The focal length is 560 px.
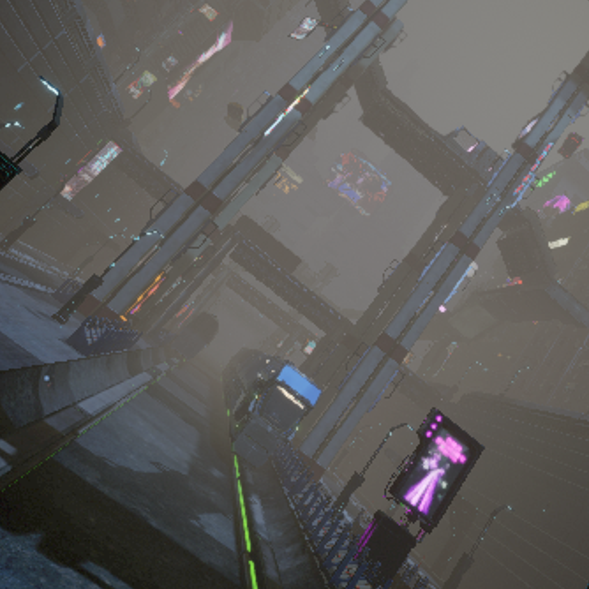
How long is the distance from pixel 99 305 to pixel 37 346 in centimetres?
1624

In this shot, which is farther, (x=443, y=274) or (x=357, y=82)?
(x=357, y=82)

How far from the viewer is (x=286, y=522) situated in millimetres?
22746

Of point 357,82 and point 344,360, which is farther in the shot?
point 357,82

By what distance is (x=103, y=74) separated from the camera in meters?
43.1

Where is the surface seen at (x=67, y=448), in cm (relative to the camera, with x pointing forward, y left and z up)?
(1695, 584, -405)

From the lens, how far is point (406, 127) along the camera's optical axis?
170 ft

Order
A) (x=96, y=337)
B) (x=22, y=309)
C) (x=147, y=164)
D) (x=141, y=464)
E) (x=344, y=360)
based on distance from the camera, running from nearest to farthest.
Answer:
1. (x=141, y=464)
2. (x=22, y=309)
3. (x=96, y=337)
4. (x=344, y=360)
5. (x=147, y=164)

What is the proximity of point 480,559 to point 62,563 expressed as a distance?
30.8 meters

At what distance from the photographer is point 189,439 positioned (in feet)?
97.7

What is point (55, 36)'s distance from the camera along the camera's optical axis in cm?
3420

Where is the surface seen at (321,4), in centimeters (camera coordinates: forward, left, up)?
(5416, -291, 2879)

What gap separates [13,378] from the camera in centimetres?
1596

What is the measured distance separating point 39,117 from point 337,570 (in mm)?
35467

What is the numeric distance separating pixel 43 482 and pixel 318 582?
8.01 meters

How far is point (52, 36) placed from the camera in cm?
3417

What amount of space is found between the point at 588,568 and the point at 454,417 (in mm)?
24477

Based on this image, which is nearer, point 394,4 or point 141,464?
point 141,464

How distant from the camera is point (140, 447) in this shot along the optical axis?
72.9 feet

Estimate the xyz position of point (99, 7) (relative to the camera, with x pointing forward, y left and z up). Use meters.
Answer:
(55.05, 17.67, 27.02)

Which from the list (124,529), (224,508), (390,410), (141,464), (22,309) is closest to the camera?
(124,529)

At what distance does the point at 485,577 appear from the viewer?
3387 centimetres

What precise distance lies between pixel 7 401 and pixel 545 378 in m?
57.6
